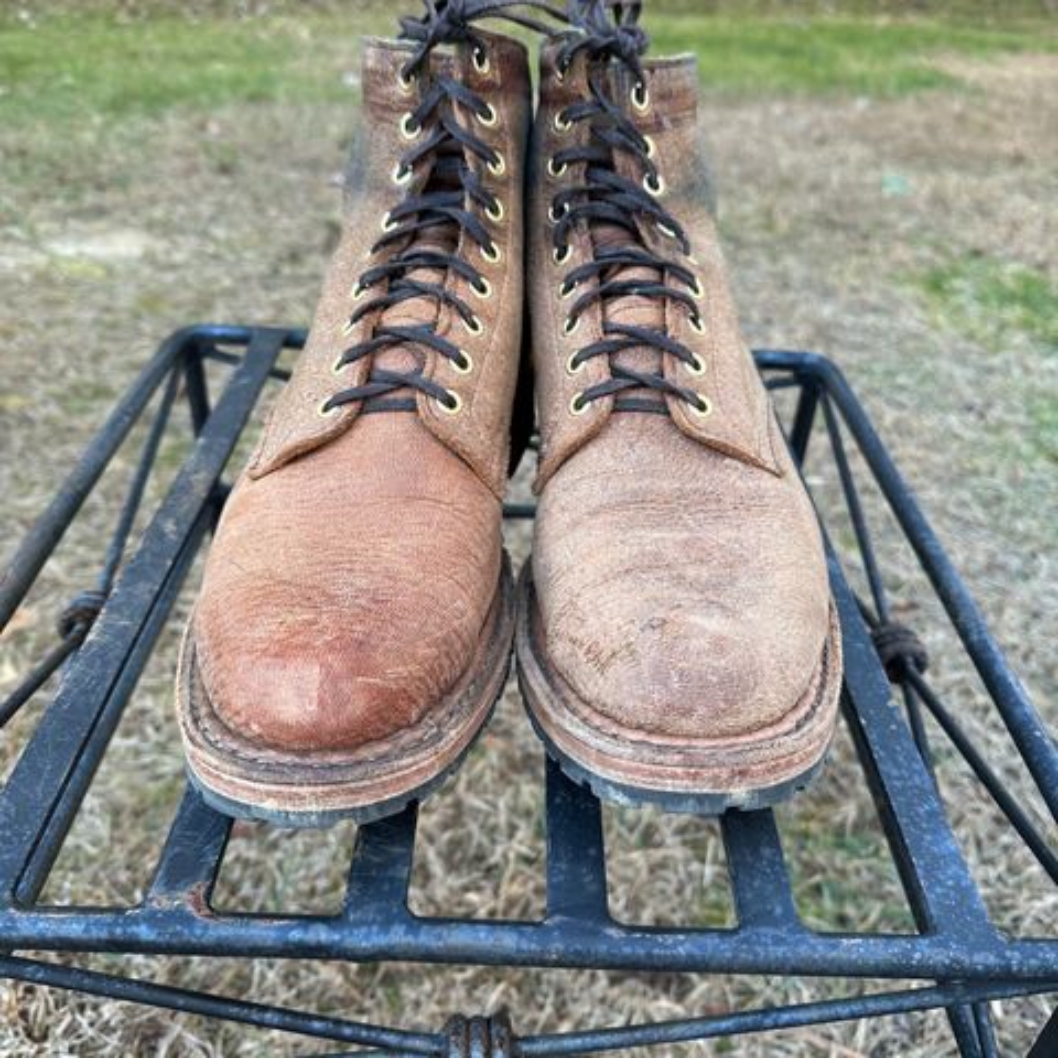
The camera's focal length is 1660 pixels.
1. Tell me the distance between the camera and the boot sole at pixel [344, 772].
Its depth is about 20.9 inches.
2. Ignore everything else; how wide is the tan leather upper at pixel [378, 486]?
About 3.4 inches, judging by the image.
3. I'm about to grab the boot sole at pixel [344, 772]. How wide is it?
4.0 inches or so.
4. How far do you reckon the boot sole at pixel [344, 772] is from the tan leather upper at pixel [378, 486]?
I get 4.5 inches.
